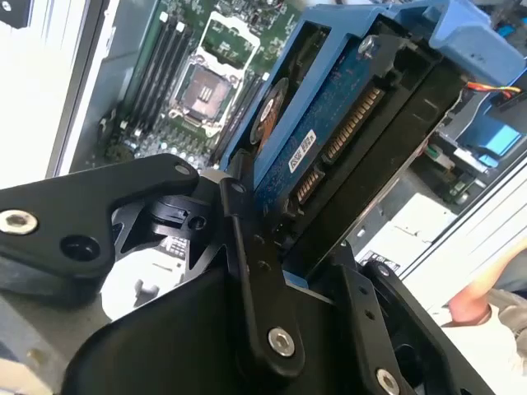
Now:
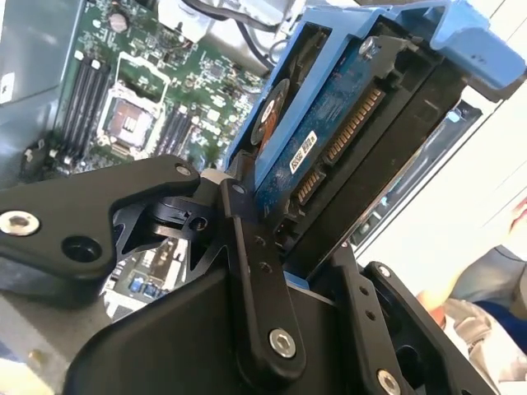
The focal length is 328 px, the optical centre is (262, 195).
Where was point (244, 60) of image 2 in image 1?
hidden
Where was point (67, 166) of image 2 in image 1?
[134, 140]
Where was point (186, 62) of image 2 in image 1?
[272, 27]
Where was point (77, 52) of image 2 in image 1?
[163, 13]
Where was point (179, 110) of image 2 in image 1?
[261, 78]
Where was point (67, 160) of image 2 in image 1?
[137, 133]
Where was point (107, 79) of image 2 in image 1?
[187, 44]
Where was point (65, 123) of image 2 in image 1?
[137, 92]
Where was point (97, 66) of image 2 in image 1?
[181, 29]
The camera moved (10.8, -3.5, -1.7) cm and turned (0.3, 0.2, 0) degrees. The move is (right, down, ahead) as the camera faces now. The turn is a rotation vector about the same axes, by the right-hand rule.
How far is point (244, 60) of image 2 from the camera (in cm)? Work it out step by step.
Match in image 1: hidden, so can't triangulate
Depth ≈ 41.9 cm
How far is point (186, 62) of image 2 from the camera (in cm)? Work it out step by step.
Match in image 1: (272, 27)
Lens distortion: small
Corrected for the turn = (272, 27) rotated by (-0.3, -0.2, 0) degrees = (271, 29)
Shift in x = 271 - 186 = 85 px
Pixels from centre = 271 - 262 = 9 px
Depth = (focal length · move right - pixels from centre · move ahead) / shift = (328 · 10.8 - 9 · (-1.7)) / 85 = (3542.4 - (-15.3)) / 85 = 3557.7 / 85 = 41.9 cm
